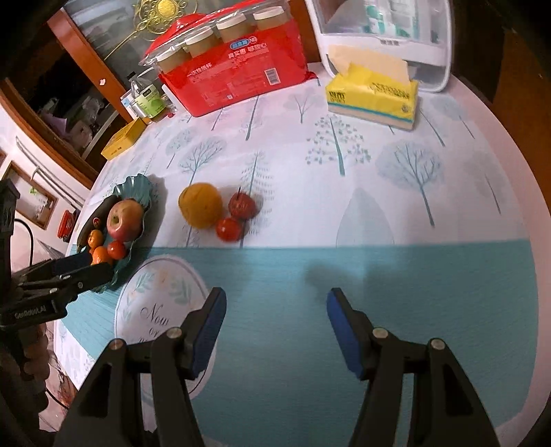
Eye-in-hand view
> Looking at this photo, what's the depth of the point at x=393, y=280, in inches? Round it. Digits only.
7
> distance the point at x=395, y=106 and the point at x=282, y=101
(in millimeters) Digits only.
211
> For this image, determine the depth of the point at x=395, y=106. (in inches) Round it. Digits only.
8
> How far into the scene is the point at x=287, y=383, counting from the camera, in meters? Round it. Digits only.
0.16
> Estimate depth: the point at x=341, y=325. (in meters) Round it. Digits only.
0.09
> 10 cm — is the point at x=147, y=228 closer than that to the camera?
No.
